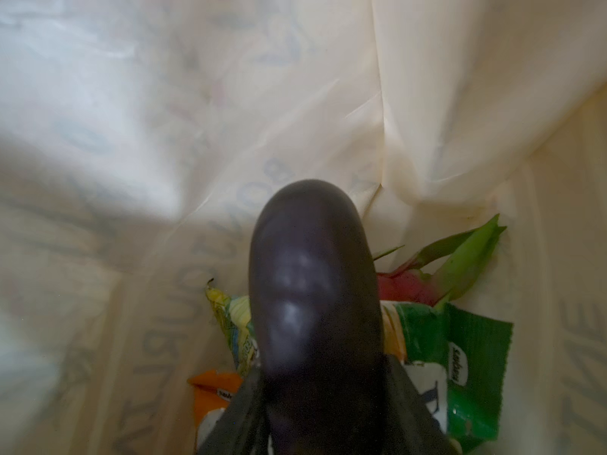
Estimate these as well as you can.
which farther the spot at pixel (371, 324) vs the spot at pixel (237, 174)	The spot at pixel (237, 174).
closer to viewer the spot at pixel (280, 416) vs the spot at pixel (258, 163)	The spot at pixel (280, 416).
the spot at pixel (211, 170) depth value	136 mm.
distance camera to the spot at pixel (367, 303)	75 mm.
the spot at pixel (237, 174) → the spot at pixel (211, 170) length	15 mm.
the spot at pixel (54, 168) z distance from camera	95 mm.
